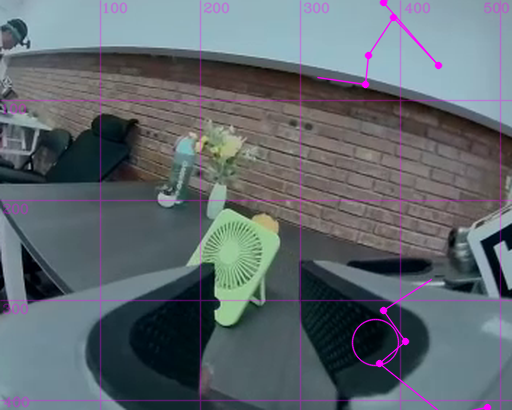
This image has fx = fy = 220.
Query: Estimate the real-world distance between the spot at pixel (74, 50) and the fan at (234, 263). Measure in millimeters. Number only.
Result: 2090
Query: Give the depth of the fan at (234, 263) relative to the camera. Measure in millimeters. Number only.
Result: 364
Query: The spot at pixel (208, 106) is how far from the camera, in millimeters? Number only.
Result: 1051
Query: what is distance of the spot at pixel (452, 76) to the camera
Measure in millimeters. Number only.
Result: 607
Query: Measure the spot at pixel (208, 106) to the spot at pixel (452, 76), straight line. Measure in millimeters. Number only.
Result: 1166
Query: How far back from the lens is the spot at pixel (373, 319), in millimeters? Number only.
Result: 68
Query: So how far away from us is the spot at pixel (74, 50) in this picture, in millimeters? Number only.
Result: 1182
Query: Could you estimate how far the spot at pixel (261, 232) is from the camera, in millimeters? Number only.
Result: 366
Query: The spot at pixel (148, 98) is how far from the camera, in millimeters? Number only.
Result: 1146
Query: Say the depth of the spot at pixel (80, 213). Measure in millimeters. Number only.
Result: 495
